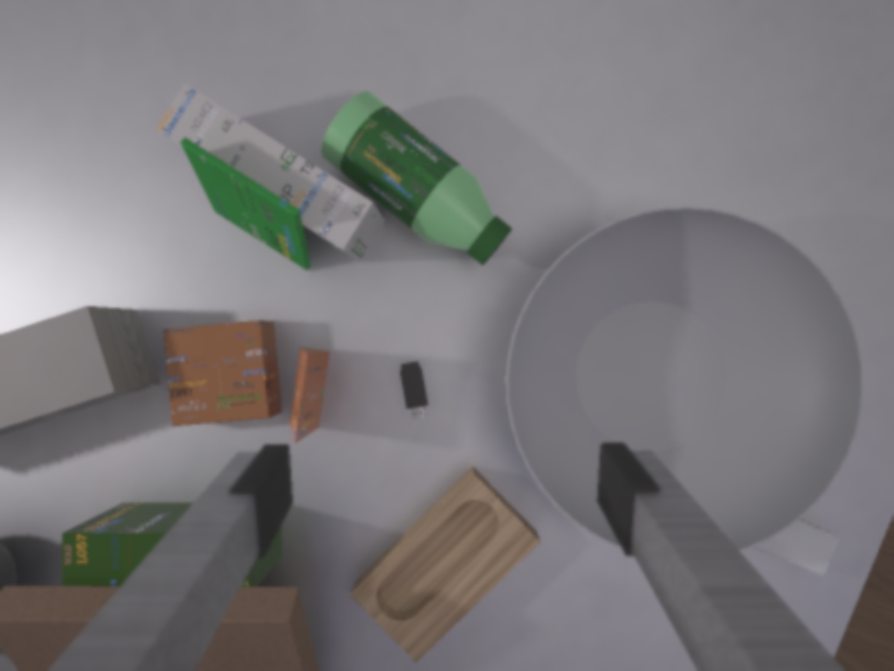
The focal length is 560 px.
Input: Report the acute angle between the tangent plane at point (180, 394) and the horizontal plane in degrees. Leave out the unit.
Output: 0
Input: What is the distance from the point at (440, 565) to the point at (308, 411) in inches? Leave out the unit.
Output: 5
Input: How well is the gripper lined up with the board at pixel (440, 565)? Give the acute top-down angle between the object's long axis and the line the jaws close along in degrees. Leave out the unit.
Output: 44
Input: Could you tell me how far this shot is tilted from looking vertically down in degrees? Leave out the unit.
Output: 1
